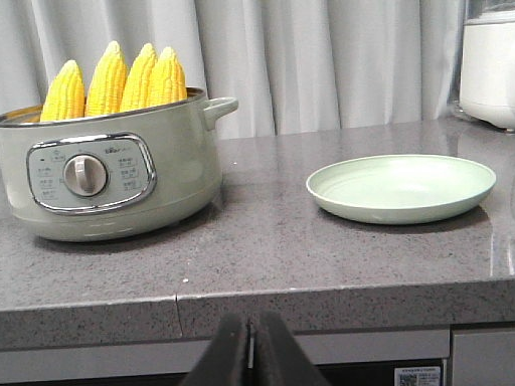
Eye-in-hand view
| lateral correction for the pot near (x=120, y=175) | left |
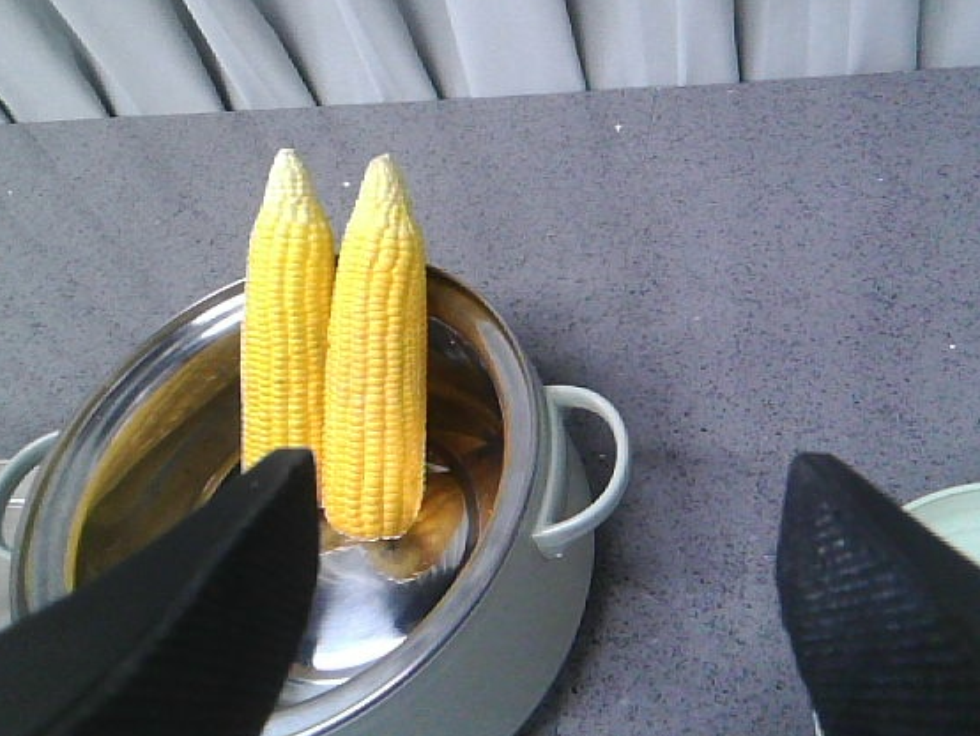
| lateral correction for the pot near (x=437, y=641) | left |
